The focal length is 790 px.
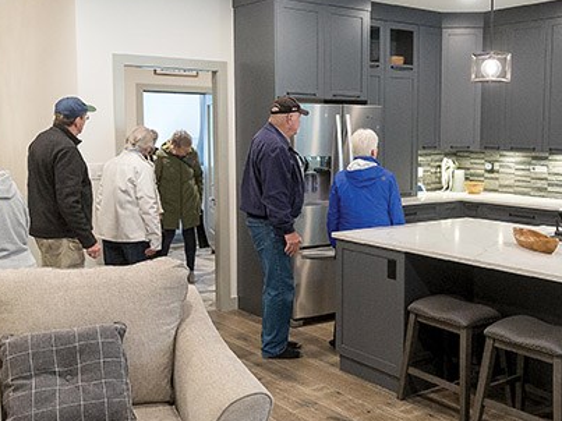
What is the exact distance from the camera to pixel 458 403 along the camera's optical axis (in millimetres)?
4079

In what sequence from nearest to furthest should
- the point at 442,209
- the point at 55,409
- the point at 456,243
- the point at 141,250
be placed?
the point at 55,409
the point at 456,243
the point at 141,250
the point at 442,209

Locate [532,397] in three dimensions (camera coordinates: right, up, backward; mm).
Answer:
(1313, -982, -4010)

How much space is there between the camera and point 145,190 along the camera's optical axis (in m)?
5.08

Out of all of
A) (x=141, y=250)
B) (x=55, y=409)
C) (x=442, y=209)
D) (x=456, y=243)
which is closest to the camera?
(x=55, y=409)

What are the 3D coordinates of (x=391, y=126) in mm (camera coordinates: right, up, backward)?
(974, 745, -6967)

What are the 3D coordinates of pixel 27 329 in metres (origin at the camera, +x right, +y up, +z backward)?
(-0.86, -0.41, -2.76)

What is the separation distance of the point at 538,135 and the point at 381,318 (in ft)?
10.5

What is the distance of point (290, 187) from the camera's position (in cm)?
484

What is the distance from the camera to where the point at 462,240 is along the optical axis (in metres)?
4.12

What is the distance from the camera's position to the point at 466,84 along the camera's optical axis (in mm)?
7209

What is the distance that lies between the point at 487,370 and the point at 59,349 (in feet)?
6.23

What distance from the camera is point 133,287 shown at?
2.91 meters

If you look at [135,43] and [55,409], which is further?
[135,43]

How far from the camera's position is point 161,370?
9.32 ft

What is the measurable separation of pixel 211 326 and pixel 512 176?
509 cm

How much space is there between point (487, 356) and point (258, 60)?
321 centimetres

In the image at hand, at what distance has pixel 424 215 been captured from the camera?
22.3 ft

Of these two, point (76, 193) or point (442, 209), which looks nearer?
point (76, 193)

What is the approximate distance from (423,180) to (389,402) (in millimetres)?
3844

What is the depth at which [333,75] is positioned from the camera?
6.11m

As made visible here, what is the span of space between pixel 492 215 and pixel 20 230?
434 centimetres

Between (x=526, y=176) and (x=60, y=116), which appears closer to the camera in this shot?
(x=60, y=116)
